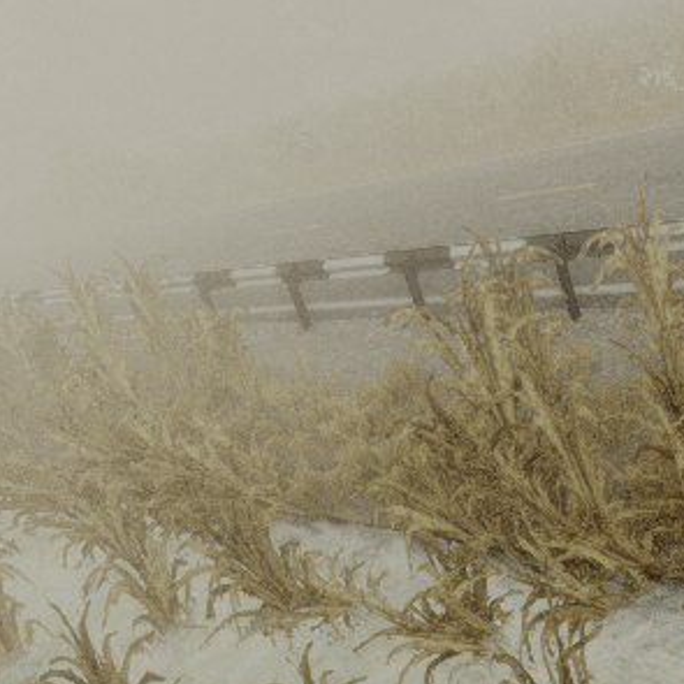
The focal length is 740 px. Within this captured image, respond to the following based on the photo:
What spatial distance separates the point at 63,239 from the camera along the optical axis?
29.3 metres

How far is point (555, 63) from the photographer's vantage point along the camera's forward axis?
687 inches

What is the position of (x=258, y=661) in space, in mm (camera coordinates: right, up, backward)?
(-656, -2490, -6502)

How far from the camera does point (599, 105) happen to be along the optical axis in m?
16.8

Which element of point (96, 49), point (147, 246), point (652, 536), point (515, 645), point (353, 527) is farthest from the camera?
point (96, 49)

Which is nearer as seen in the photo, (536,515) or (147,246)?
(536,515)

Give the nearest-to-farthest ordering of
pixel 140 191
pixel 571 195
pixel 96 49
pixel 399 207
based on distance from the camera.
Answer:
pixel 571 195, pixel 399 207, pixel 140 191, pixel 96 49

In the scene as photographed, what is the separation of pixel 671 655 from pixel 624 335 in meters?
3.36

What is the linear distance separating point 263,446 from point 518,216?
6.00 m

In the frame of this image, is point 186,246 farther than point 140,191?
No

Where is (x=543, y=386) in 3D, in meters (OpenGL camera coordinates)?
(1.31, -0.25, -4.87)

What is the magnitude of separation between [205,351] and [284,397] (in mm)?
1942

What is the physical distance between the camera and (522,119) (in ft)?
59.1

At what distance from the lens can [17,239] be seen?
3413cm

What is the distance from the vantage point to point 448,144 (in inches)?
771

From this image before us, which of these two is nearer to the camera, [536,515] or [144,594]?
[536,515]

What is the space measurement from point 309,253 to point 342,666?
27.8 ft

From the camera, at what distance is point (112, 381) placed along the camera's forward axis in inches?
329

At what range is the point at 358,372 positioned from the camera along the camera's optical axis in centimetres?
882

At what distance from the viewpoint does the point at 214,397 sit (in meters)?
9.25
